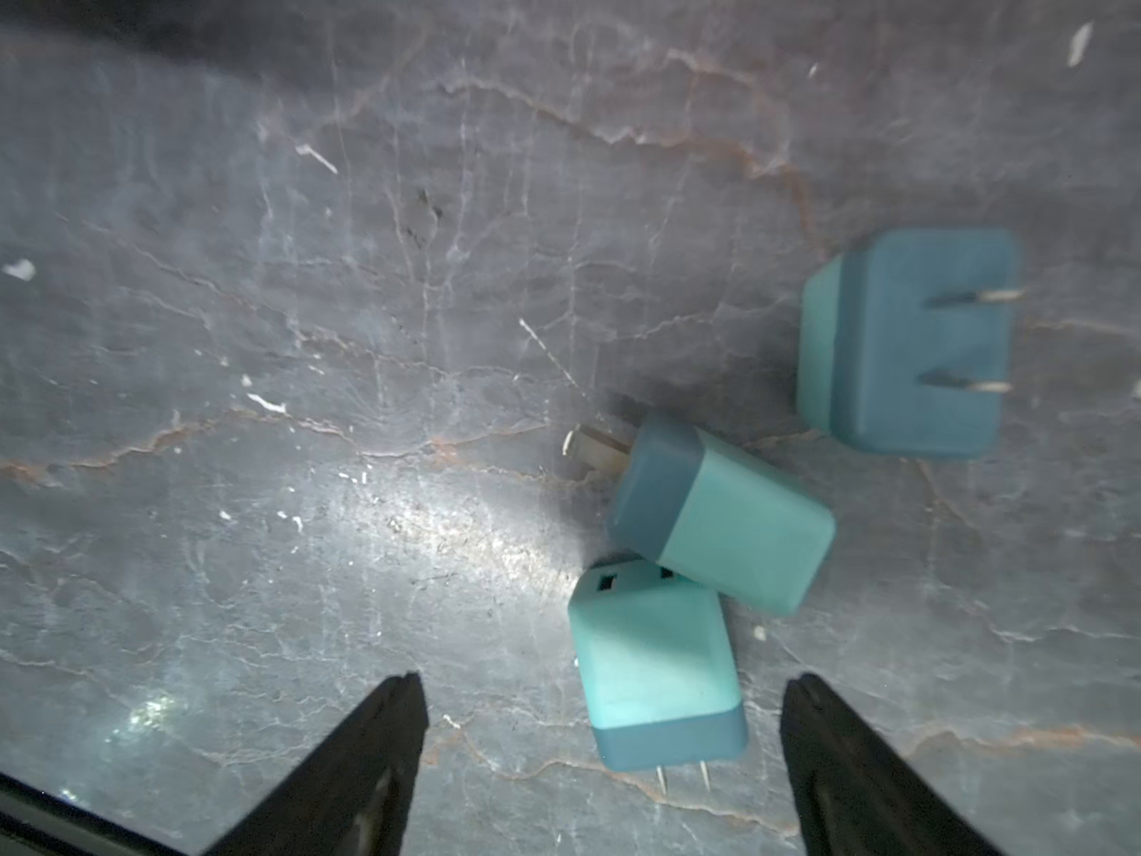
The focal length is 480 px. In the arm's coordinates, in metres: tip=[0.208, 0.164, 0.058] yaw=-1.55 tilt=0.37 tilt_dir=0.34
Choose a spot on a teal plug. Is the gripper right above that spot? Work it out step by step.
Teal plug: pixel (647, 622)
Where the gripper would land: (620, 620)
Offset right in the picture ≈ 0.007 m
Offset up in the picture ≈ 0.000 m
Picture right, in the arm's axes = (cos(yaw), sin(yaw)) = (cos(-1.55), sin(-1.55)) = (0.021, -1.000)
Picture up, in the arm's axes = (-sin(yaw), cos(yaw)) = (1.000, 0.021)
Move = offset right × picture right + offset up × picture up = 0.007 × (0.021, -1.000) + 0.000 × (1.000, 0.021) = (0.000, -0.007) m
Target = tip + move = (0.208, 0.164) + (0.000, -0.007) = (0.208, 0.157) m
Distance to move = √(0.000² + (-0.007)²) = 0.007 m
Lined up (within 0.02 m)? 0.007 < 0.02, so yes
